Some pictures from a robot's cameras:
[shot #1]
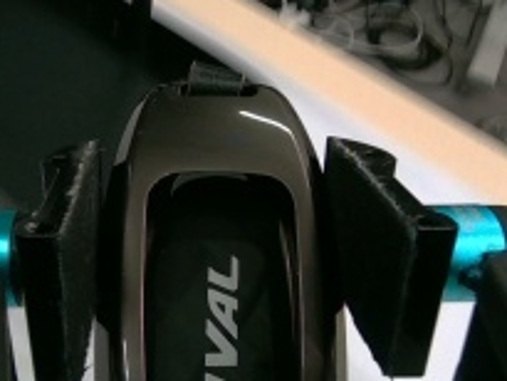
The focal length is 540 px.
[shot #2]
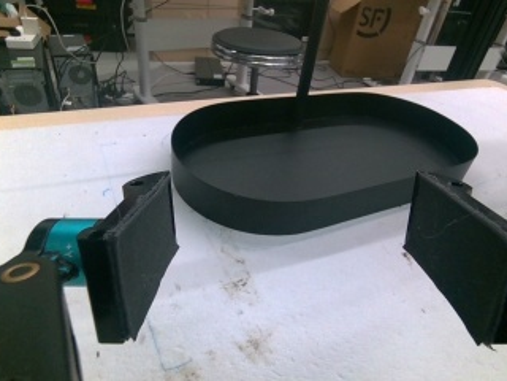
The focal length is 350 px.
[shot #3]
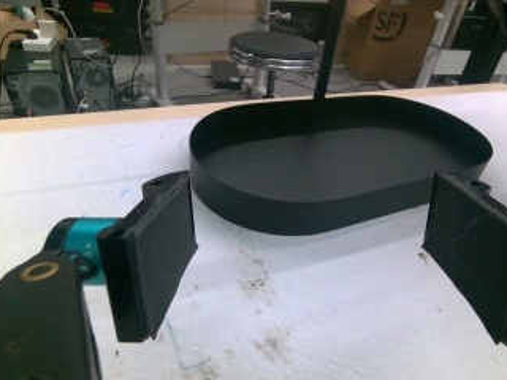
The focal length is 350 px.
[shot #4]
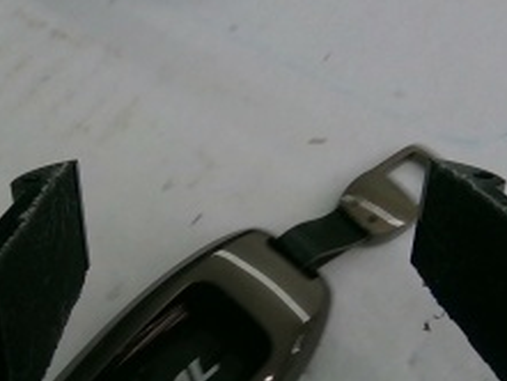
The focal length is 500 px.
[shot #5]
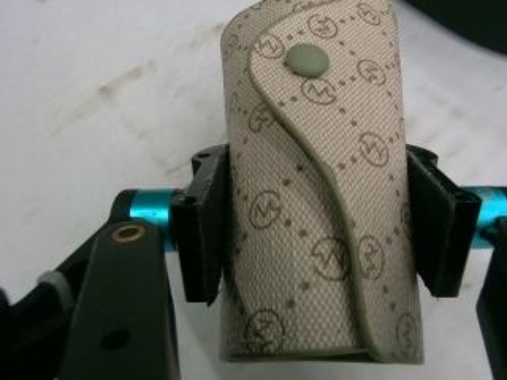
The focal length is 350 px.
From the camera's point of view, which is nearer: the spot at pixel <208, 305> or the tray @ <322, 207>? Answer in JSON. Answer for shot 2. {"answer": "spot at pixel <208, 305>"}
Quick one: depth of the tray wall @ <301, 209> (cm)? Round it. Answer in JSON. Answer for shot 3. {"answer_cm": 23}
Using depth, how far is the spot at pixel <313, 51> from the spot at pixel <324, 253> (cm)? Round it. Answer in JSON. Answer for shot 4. {"answer_cm": 9}
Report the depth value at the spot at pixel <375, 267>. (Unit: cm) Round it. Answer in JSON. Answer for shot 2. {"answer_cm": 23}
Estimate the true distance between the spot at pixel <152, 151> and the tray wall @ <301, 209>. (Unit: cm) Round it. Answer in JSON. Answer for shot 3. {"answer_cm": 17}
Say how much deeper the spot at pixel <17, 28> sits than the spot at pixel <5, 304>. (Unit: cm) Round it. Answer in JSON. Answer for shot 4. {"answer_cm": 11}
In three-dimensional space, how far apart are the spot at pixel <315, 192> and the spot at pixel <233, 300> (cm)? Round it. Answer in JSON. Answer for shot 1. {"answer_cm": 3}
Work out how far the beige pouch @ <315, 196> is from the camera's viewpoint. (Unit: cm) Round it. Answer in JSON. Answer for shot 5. {"answer_cm": 8}
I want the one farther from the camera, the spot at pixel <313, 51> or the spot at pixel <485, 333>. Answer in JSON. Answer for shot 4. {"answer": "spot at pixel <313, 51>"}
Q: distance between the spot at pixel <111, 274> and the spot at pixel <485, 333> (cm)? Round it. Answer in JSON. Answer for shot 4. {"answer_cm": 9}
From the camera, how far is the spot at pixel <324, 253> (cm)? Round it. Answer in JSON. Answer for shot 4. {"answer_cm": 14}
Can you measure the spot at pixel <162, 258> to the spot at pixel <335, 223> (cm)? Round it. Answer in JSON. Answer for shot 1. {"answer_cm": 3}
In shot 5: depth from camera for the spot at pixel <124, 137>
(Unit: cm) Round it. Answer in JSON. {"answer_cm": 16}
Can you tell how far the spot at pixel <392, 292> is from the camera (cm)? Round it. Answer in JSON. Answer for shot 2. {"answer_cm": 22}
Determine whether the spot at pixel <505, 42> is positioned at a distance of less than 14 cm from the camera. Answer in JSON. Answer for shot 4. {"answer": false}
